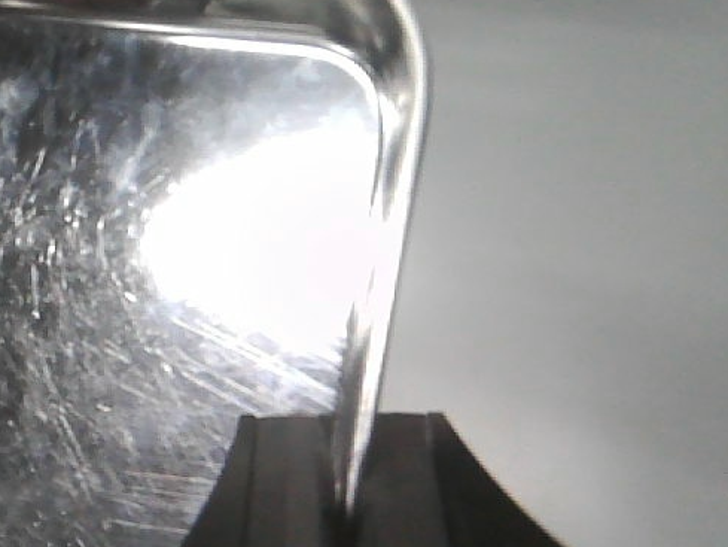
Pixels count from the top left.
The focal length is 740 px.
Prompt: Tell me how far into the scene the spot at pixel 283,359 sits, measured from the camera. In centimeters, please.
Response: 15.0 cm.

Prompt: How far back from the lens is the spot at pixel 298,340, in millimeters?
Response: 151 mm.

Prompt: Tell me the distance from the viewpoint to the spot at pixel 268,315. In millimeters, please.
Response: 151 mm.

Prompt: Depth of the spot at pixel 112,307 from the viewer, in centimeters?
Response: 15.0 cm.

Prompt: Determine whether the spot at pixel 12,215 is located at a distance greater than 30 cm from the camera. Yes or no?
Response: No.

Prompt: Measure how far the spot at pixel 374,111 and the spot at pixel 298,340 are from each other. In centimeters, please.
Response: 5.3 cm.

